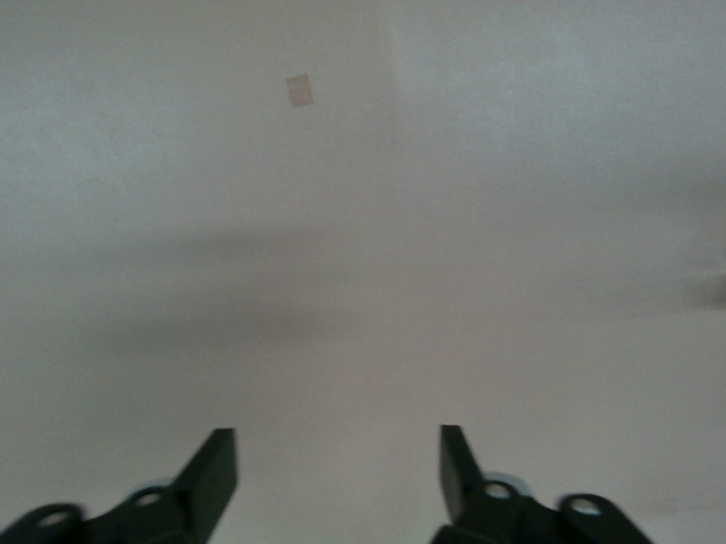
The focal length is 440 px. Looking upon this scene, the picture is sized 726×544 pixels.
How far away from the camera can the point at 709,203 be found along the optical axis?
48.1 cm

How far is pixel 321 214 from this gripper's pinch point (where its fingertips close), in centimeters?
35.3

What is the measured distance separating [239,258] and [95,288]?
0.586ft

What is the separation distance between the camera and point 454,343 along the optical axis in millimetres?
529

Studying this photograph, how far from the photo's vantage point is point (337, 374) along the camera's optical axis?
1.781ft

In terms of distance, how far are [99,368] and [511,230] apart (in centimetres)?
52.6

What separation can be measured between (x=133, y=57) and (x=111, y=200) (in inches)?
6.01

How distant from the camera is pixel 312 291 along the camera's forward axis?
0.514 metres

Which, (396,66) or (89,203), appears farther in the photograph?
(89,203)

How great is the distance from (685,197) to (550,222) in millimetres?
149

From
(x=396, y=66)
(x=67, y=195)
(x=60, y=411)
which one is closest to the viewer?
(x=396, y=66)

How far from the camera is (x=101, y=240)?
501 mm

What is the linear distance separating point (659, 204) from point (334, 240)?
36.3 centimetres

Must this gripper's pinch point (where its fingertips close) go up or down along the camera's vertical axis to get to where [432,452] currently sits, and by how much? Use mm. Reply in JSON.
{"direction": "down", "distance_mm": 167}

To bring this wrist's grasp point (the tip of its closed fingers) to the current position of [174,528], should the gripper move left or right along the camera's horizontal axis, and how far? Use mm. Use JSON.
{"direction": "left", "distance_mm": 30}

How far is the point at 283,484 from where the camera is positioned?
23.16 inches

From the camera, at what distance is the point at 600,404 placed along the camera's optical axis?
0.549 meters

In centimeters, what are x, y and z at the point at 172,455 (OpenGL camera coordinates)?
(-25.6, -23.6, -57.8)

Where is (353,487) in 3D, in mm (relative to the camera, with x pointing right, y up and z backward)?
(-18, -284, -588)

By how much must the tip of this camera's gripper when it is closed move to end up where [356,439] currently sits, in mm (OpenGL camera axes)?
(-2, -148, -403)

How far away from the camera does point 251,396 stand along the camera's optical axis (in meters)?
0.552

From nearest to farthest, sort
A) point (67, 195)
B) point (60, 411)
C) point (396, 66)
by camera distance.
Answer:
point (396, 66) < point (67, 195) < point (60, 411)

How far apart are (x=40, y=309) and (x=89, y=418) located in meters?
0.153

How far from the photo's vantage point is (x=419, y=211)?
488 mm

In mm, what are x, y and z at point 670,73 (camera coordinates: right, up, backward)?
(311, 209, -446)

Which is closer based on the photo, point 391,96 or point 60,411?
point 391,96
